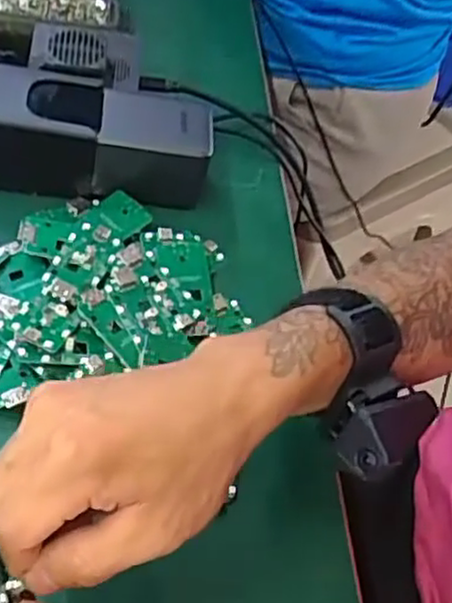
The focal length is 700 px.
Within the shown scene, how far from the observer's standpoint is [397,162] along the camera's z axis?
0.921 metres

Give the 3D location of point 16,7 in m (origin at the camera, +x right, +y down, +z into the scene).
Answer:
(-0.158, -0.215, 0.541)

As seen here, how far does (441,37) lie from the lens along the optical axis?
2.532 ft

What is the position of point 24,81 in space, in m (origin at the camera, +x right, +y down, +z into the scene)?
(-0.132, -0.140, 0.463)

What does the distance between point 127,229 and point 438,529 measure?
288mm

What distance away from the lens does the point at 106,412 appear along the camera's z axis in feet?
0.844

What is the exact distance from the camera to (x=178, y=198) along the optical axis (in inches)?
19.50

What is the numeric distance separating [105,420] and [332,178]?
0.631 m

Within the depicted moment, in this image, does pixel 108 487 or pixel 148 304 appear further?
pixel 148 304

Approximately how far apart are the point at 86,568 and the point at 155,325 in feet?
0.597

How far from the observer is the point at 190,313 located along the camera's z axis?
43.1 centimetres

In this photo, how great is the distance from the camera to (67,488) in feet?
0.783

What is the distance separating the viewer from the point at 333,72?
75.5cm

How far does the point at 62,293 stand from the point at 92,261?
34 mm

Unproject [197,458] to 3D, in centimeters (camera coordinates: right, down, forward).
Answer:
(-1.2, 6.1, 26.5)

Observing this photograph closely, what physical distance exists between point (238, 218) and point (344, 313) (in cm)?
18.4

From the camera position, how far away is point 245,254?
0.491 m

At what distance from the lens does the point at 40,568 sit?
0.255 meters

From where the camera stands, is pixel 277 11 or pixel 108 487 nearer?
pixel 108 487

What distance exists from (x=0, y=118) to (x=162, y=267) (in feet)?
0.445

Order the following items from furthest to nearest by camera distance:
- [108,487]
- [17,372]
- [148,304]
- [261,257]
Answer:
[261,257], [148,304], [17,372], [108,487]

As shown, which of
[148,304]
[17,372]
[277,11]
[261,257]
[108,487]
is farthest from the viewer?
[277,11]
